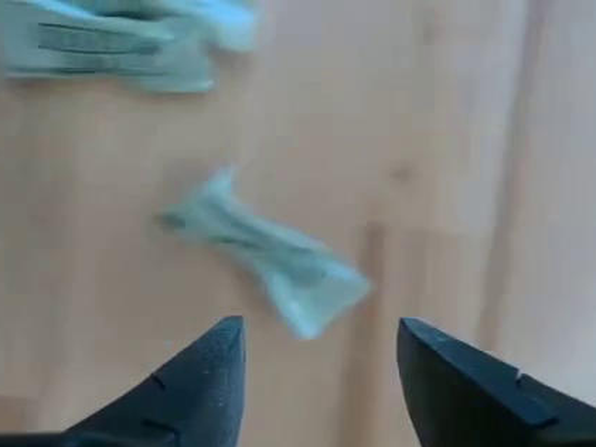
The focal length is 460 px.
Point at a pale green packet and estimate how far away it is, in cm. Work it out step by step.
Position in the image: (314, 285)
Opposite edges: (194, 191), (339, 313)
Size in pixels = sqrt((339 - 194)^2 + (313 - 191)^2) = 189 px
True size: about 6.1 cm
Depth = focal length * true size / size in pixels = 460 * 6.1 / 189 = 14.8 cm
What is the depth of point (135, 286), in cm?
14.3
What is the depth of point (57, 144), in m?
0.137
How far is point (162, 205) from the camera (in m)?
0.142
